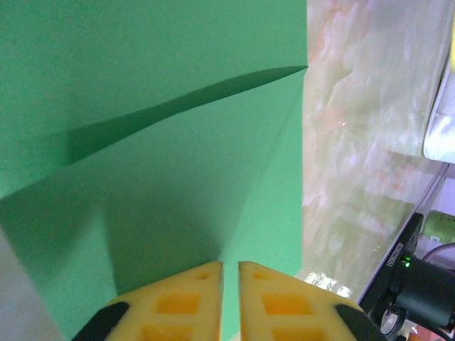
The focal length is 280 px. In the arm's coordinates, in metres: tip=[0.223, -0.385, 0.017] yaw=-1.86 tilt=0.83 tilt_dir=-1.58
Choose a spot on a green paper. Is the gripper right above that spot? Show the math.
Green paper: at (200, 188)
Spot straight below the gripper: (230, 257)
Error right in the image ≈ -0.013 m
Error up in the image ≈ 0.029 m
Image right, in the arm's axes = (cos(yaw), sin(yaw)) = (cos(-1.86), sin(-1.86)) = (-0.285, -0.958)
Image up, in the arm's axes = (-sin(yaw), cos(yaw)) = (0.958, -0.285)
Move = error right · image right + error up · image up = -0.013 · (-0.285, -0.958) + 0.029 · (0.958, -0.285) = (0.031, 0.004) m
New position = tip + move = (0.223, -0.385) + (0.031, 0.004) = (0.254, -0.381) m
Length of the move = √(0.031² + 0.004²) = 0.031 m
Lined up (within 0.02 m)? 0.031 ≥ 0.02, so no
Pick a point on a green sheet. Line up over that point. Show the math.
Green sheet: at (94, 70)
Spot straight below the gripper: (230, 257)
Error right in the image ≈ -0.037 m
Error up in the image ≈ 0.059 m
Image right, in the arm's axes = (cos(yaw), sin(yaw)) = (cos(-1.86), sin(-1.86)) = (-0.285, -0.958)
Image up, in the arm's axes = (-sin(yaw), cos(yaw)) = (0.958, -0.285)
Move = error right · image right + error up · image up = -0.037 · (-0.285, -0.958) + 0.059 · (0.958, -0.285) = (0.067, 0.019) m
New position = tip + move = (0.223, -0.385) + (0.067, 0.019) = (0.290, -0.366) m
Length of the move = √(0.067² + 0.019²) = 0.070 m
Lined up to begin with (within 0.02 m)? 0.070 ≥ 0.02, so no
